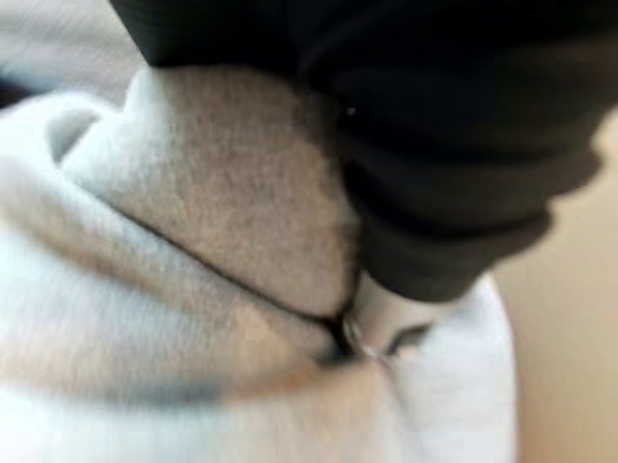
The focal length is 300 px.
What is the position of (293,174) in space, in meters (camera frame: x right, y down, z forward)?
(-0.005, -0.017, 0.069)

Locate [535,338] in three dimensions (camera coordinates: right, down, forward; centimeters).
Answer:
(9.6, 3.8, 13.2)

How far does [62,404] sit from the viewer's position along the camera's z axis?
6.5 cm

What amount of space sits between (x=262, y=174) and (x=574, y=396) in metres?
0.136

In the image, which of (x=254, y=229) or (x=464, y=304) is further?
(x=464, y=304)

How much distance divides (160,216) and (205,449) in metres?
0.054

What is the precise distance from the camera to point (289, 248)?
0.237ft

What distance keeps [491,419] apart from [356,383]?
1.92 inches

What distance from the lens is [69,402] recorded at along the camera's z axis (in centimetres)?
6.5

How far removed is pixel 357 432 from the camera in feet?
0.287

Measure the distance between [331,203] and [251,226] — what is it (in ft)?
0.064

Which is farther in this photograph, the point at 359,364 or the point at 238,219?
the point at 359,364

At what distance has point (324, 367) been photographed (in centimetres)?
8.7

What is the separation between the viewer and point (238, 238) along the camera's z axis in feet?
0.234

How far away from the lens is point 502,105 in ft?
0.124

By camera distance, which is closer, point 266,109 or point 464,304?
point 266,109

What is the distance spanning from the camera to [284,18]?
0.050 meters

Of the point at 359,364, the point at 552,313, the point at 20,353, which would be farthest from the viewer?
the point at 552,313

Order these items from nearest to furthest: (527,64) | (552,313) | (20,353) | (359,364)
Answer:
(527,64), (20,353), (359,364), (552,313)

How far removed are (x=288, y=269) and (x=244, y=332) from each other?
0.018 metres

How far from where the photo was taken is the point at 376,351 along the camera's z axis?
95 millimetres

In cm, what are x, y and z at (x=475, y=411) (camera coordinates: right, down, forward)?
(5.3, 5.3, 10.0)
